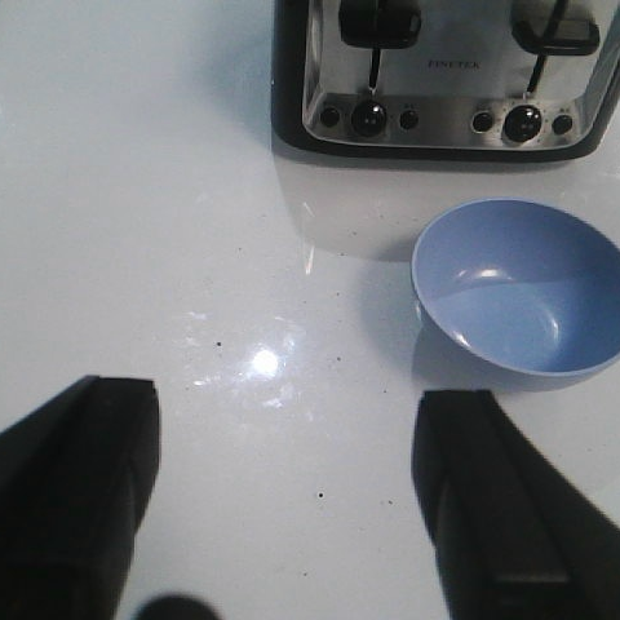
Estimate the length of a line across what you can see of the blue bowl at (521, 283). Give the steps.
Real size ≈ 13.0 cm
Edges: (452, 209), (602, 367)
Apparent size = √((602 − 452)² + (367 − 209)²) = 218 px
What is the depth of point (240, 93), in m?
0.581
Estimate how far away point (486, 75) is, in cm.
45.7
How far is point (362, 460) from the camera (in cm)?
36.3
